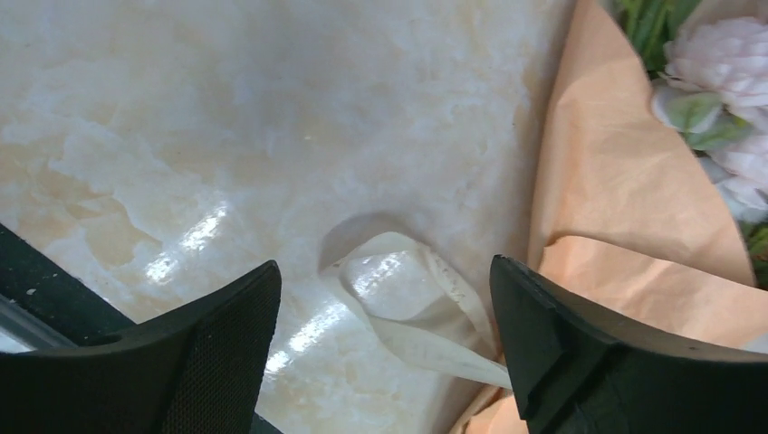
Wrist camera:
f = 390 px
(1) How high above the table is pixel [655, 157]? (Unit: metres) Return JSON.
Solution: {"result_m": 0.047}
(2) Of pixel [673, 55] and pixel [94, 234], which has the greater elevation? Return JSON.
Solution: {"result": "pixel [673, 55]"}
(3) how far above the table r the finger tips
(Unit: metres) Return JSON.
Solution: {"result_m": 0.089}
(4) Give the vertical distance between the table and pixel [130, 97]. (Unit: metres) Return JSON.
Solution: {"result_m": 0.000}
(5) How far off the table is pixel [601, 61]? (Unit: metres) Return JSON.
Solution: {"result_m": 0.034}
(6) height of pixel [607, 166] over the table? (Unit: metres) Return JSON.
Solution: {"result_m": 0.037}
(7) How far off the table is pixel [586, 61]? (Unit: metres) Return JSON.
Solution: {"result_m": 0.030}
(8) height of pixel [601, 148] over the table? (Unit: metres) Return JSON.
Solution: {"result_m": 0.035}
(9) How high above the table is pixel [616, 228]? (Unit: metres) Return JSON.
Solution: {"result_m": 0.040}
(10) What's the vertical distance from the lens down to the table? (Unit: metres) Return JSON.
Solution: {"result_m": 0.222}
